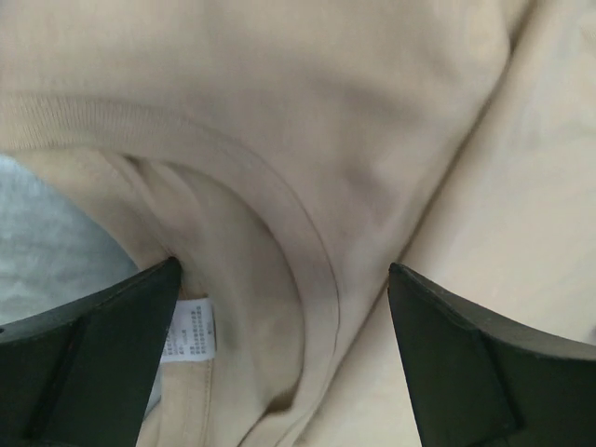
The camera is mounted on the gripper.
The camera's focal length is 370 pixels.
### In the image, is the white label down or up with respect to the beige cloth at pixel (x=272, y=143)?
Down.

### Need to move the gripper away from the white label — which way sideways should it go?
Right.

